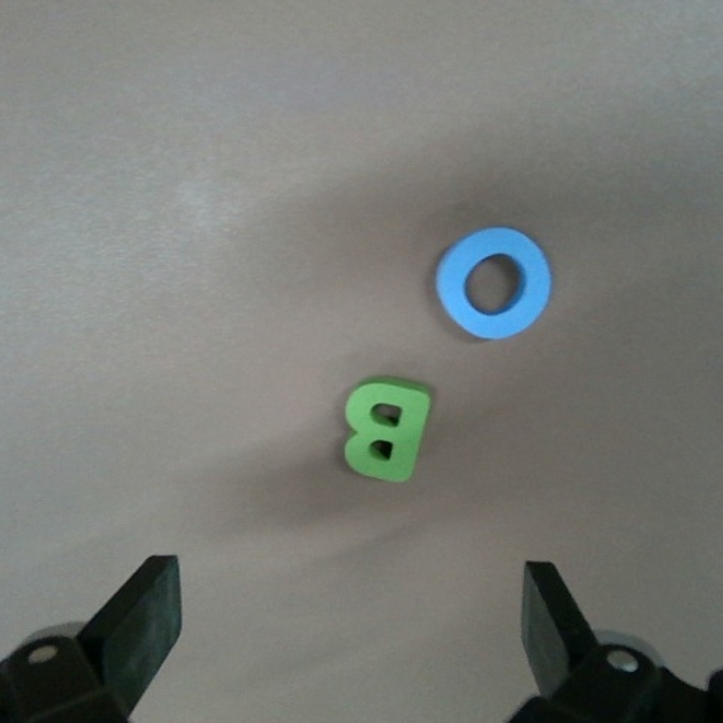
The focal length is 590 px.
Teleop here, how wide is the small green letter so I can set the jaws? roughly 0.024 m
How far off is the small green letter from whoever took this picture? roughly 0.187 m
